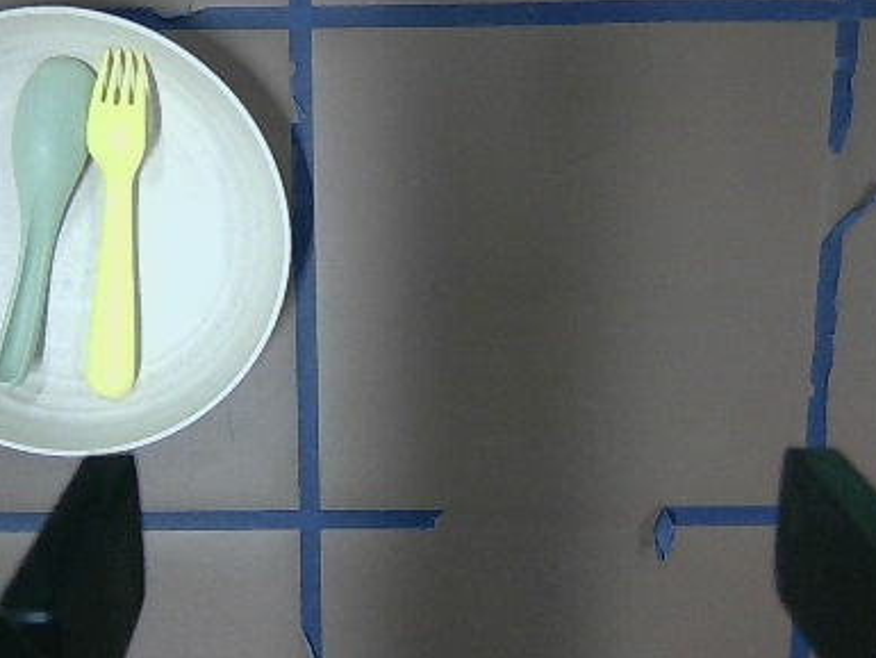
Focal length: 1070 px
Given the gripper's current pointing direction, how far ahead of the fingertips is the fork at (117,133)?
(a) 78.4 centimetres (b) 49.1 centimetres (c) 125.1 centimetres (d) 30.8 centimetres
(d)
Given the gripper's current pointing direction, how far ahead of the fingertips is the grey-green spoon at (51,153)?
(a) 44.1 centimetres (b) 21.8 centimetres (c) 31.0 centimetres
(c)
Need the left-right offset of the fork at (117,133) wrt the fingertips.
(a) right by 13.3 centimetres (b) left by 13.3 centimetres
(b)
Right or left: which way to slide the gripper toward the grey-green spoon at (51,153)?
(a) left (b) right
(a)
